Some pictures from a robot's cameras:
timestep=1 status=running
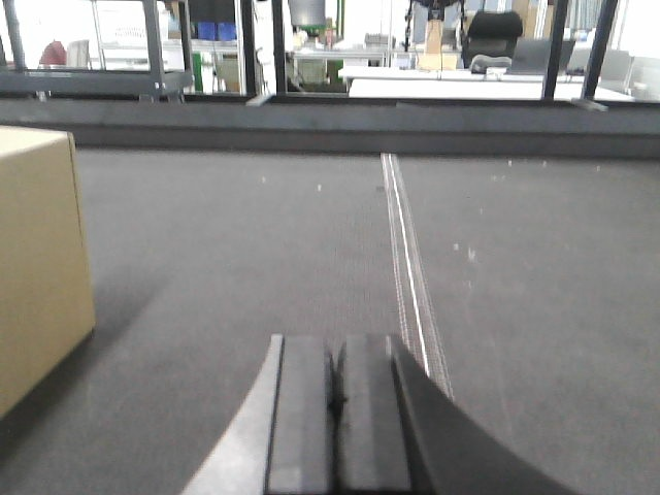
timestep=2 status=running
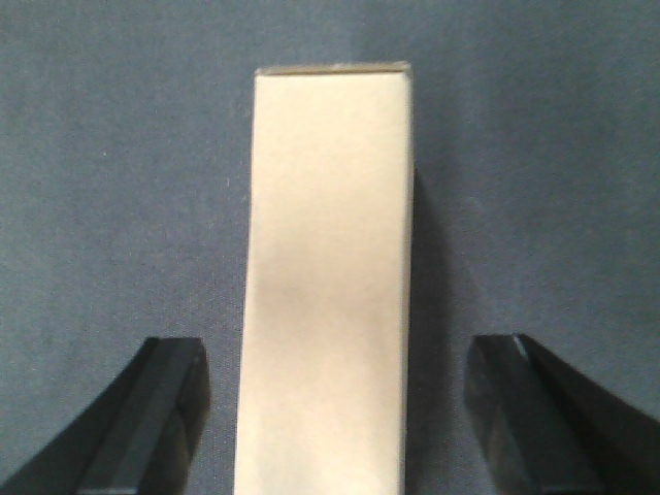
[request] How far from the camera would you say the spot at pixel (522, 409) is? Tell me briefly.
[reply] The spot at pixel (522, 409) sits about 3.3 inches away.
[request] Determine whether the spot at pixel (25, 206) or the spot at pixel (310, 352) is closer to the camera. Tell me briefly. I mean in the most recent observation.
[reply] The spot at pixel (310, 352), by the look of it.
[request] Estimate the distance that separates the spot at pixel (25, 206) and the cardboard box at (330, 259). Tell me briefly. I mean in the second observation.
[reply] Roughly 12.6 inches in a straight line.
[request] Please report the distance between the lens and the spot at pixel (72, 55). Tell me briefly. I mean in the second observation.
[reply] It's 14.9 inches away.
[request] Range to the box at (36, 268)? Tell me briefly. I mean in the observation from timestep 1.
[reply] It's about 13.2 inches away.
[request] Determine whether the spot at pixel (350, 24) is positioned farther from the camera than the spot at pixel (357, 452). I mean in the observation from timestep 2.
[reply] Yes.
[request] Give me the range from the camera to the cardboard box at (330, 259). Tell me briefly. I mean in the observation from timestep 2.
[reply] The camera is 5.9 inches from the cardboard box at (330, 259).
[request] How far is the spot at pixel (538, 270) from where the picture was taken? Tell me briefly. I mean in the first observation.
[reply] About 20.2 inches from the camera.
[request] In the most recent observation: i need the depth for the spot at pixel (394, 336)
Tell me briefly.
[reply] About 6.1 inches from the camera.
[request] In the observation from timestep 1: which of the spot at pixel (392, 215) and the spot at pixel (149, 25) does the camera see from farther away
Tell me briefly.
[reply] The spot at pixel (149, 25) is farther.
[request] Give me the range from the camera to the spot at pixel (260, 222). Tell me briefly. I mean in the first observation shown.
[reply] I'd estimate 24.7 inches.
